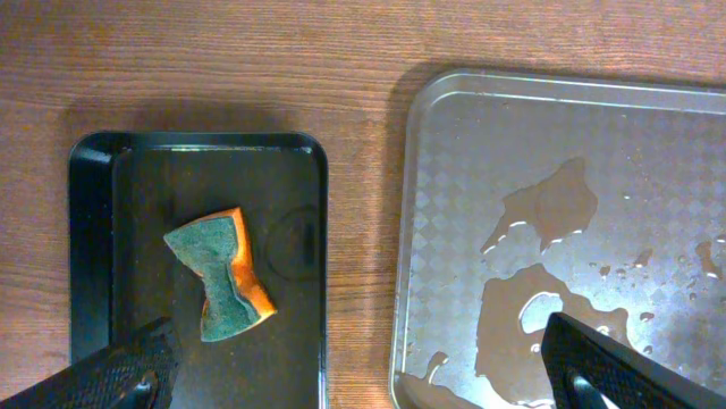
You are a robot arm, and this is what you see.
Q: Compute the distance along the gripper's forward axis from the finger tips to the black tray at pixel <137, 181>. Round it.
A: roughly 0.21 metres
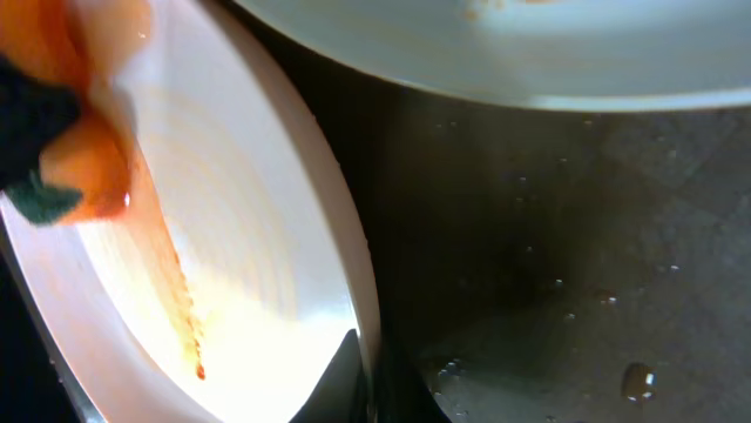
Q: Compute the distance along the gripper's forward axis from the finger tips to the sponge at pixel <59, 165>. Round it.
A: roughly 0.05 metres
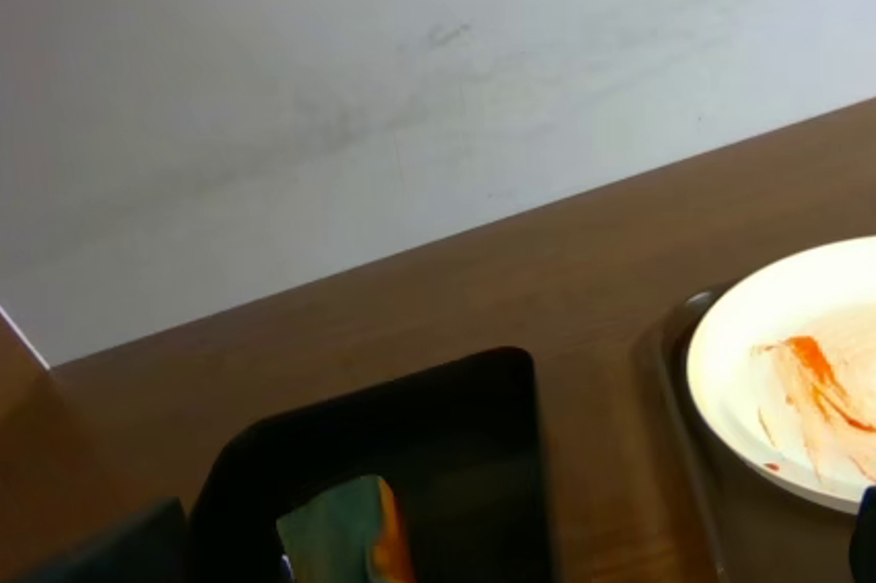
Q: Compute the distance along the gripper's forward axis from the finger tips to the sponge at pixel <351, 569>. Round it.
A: roughly 0.14 metres
